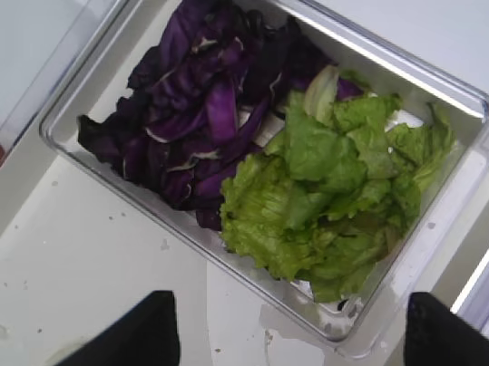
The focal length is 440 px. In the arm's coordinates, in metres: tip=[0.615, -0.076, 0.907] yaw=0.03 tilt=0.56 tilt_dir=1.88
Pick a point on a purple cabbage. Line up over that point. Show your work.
Purple cabbage: at (195, 109)
Spot straight below the gripper: (328, 299)
Gap right in the image ≈ -0.076 m
Gap up in the image ≈ 0.108 m
Image right, in the arm's axes = (cos(yaw), sin(yaw)) = (cos(0.03), sin(0.03)) = (1.000, 0.030)
Image up, in the arm's axes = (-sin(yaw), cos(yaw)) = (-0.030, 1.000)
Move = gap right × image right + gap up × image up = -0.076 × (1.000, 0.030) + 0.108 × (-0.030, 1.000) = (-0.079, 0.106) m
Goal = tip + move = (0.615, -0.076) + (-0.079, 0.106) = (0.536, 0.030) m
Distance to move = √((-0.079)² + 0.106²) = 0.132 m
Already lined up (within 0.02 m)? 0.132 ≥ 0.02, so no
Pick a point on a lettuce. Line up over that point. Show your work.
Lettuce: at (327, 198)
Spot straight below the gripper: (328, 299)
Gap right in the image ≈ 0.002 m
Gap up in the image ≈ 0.052 m
Image right, in the arm's axes = (cos(yaw), sin(yaw)) = (cos(0.03), sin(0.03)) = (1.000, 0.030)
Image up, in the arm's axes = (-sin(yaw), cos(yaw)) = (-0.030, 1.000)
Move = gap right × image right + gap up × image up = 0.002 × (1.000, 0.030) + 0.052 × (-0.030, 1.000) = (0.000, 0.052) m
Goal = tip + move = (0.615, -0.076) + (0.000, 0.052) = (0.615, -0.024) m
Distance to move = √(0.000² + 0.052²) = 0.052 m
Already lined up (within 0.02 m)? 0.052 ≥ 0.02, so no
